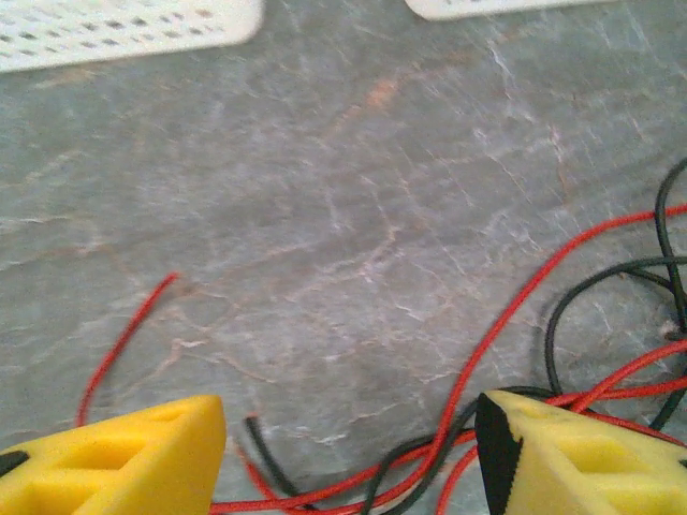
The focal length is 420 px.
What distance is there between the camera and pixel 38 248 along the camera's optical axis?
20.0 centimetres

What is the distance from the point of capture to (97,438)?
73 millimetres

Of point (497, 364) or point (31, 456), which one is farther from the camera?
point (497, 364)

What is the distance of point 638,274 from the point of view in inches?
6.80

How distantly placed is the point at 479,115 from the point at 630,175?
2.83 inches

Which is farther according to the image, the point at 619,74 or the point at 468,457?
the point at 619,74

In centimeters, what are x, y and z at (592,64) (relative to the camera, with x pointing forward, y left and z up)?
(20.3, -12.3, 9.4)

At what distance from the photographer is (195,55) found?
224 mm

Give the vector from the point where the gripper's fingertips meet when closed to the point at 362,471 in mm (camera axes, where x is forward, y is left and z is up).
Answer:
(68, -8, -47)

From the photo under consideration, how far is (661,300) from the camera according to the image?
171 millimetres

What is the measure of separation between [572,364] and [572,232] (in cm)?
5.6

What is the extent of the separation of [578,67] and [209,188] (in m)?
0.188

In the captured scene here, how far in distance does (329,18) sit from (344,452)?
21.2cm

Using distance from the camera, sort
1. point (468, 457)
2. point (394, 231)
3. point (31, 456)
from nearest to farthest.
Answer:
point (31, 456), point (468, 457), point (394, 231)

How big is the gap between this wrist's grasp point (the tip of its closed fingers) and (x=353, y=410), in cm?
8.0

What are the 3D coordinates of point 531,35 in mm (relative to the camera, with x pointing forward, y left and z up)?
(210, -97, 112)

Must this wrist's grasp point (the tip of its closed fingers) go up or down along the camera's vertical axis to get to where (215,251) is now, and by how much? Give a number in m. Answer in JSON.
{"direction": "up", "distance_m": 0.038}

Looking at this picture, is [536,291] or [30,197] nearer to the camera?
[536,291]

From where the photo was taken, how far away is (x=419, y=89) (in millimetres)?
207

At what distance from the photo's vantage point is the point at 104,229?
200mm

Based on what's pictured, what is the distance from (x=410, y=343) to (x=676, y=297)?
10.8 cm

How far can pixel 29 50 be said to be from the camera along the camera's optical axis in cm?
20.9

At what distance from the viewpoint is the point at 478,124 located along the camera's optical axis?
19.9cm

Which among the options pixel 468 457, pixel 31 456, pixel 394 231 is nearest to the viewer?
pixel 31 456

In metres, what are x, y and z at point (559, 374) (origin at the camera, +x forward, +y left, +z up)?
(0.166, -0.088, -0.046)

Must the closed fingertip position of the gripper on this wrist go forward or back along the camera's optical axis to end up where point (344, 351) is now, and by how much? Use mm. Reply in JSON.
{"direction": "forward", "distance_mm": 82}

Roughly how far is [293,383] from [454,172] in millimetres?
118
